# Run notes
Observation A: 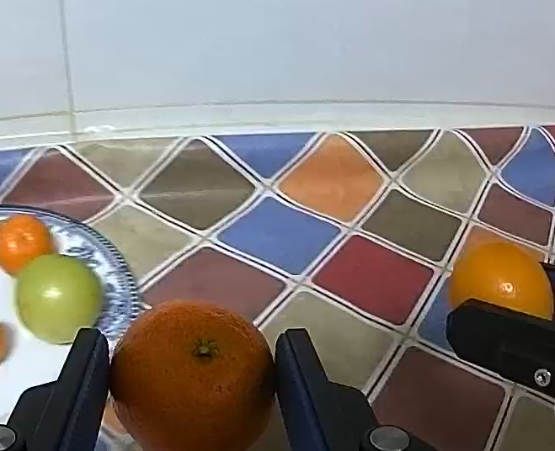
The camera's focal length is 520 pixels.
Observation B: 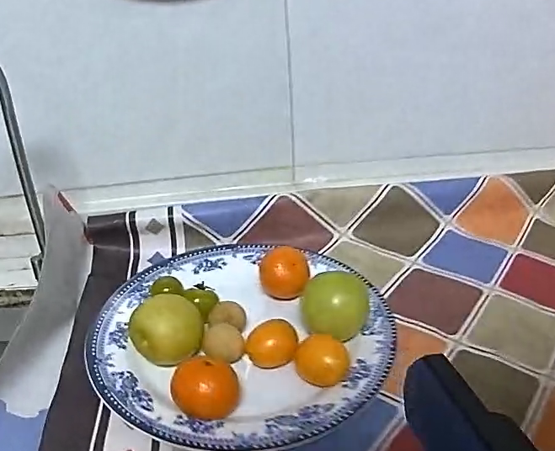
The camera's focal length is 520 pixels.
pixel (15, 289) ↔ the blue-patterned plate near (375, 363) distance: 32 cm.
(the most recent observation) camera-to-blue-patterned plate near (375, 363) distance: 33 cm.
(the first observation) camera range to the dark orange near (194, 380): 10 cm.
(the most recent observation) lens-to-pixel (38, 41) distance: 39 cm.
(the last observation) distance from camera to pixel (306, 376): 32 cm.
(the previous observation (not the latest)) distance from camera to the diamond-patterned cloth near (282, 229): 37 cm.
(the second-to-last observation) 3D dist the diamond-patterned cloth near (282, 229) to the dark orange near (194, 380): 27 cm.
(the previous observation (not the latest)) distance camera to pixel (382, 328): 30 cm.
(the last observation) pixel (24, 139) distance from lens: 43 cm.
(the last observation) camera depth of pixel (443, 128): 49 cm.
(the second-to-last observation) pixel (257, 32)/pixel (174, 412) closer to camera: Pixel (174, 412).
